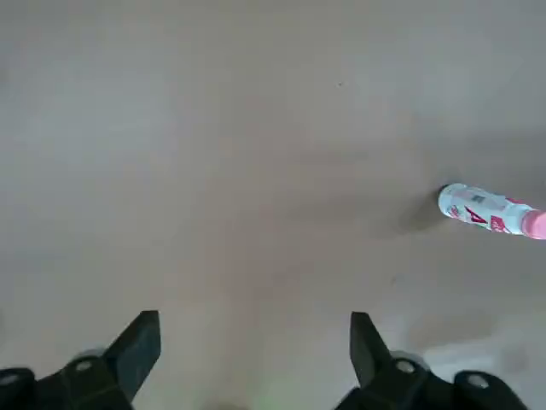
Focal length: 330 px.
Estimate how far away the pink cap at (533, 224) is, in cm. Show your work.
True size ~ 3.9 cm
Endpoints: (533, 210), (533, 237)
Size in the image = 237 - 210 = 27 px
Depth = focal length * true size / size in the image = 330 * 3.9 / 27 = 47.7 cm
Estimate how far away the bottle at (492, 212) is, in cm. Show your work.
True size ~ 5.7 cm
Endpoints: (488, 229), (498, 195)
Size in the image = sqrt((498 - 488)**2 + (229 - 195)**2) = 35 px
Depth = focal length * true size / size in the image = 330 * 5.7 / 35 = 53.7 cm
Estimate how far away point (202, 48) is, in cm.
53.5
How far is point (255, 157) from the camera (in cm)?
58.5
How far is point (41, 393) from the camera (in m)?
0.094
